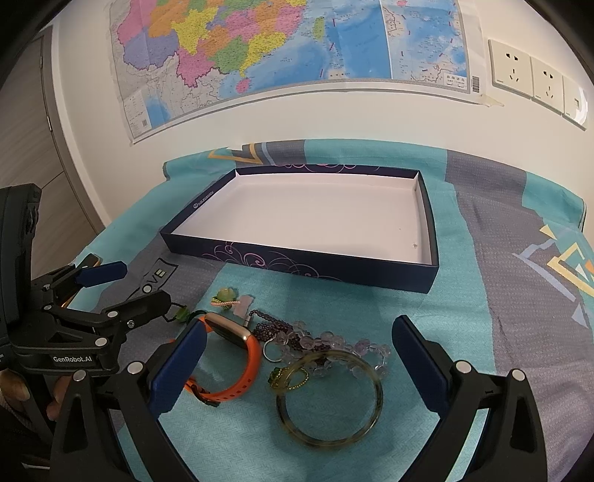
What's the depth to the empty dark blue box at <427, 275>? Around 14.8 centimetres.
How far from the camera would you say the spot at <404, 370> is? Around 11.8 centimetres.
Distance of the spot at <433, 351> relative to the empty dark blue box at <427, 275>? Around 9.0 centimetres.
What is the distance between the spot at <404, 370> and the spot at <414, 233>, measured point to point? Around 14.6 centimetres.
